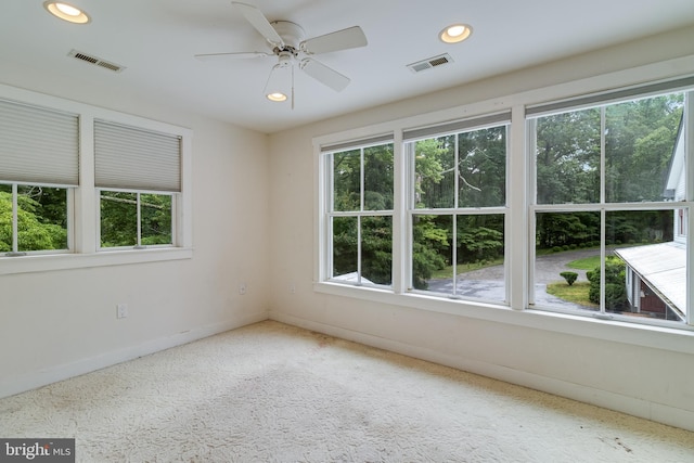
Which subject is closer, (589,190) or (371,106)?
(589,190)

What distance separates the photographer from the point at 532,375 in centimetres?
245

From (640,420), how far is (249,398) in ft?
8.65

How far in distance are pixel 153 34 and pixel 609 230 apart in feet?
11.0

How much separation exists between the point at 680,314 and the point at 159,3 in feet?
12.0

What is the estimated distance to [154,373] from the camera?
2693 mm

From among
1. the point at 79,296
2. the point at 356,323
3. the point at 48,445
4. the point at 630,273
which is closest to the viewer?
the point at 48,445

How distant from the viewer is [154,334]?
3160mm

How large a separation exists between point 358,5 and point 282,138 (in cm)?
251

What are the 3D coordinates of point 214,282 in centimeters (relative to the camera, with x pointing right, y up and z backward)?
(-154, -59, -367)

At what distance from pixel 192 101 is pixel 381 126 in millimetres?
1884

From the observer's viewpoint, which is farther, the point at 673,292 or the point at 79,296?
the point at 79,296

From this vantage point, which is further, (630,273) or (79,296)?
(79,296)

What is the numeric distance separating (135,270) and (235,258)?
3.58 ft

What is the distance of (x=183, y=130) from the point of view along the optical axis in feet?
11.0

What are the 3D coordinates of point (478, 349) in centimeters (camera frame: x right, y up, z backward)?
(112, -100, -269)

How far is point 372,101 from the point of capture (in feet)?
10.2

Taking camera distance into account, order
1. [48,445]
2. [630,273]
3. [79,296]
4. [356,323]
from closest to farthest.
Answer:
[48,445] → [630,273] → [79,296] → [356,323]

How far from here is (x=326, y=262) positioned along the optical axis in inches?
151

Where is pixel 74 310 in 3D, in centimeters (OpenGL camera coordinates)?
(-229, -66, -266)

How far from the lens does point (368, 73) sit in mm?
2521

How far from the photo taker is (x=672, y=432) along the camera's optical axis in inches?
76.7

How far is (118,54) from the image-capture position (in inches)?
88.9
